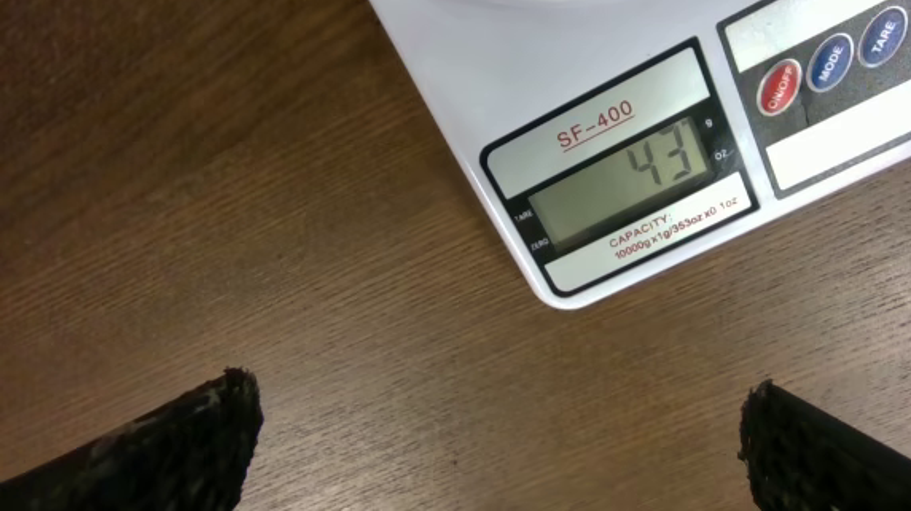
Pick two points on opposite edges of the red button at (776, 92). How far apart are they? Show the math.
Real size ≈ 1.6 cm
Opposite edges: (765, 115), (793, 60)
Size in pixels = √((793 − 765)² + (115 − 60)²) = 62 px
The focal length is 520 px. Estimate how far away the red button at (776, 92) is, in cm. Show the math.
Depth = focal length × real size ÷ size in pixels = 520 × 1.6 ÷ 62 = 13.4 cm
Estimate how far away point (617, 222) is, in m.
0.158
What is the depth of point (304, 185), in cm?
17.8
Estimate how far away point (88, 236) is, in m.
0.187
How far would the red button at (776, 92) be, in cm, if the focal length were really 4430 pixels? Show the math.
Depth = focal length × real size ÷ size in pixels = 4430 × 1.6 ÷ 62 = 114.3 cm
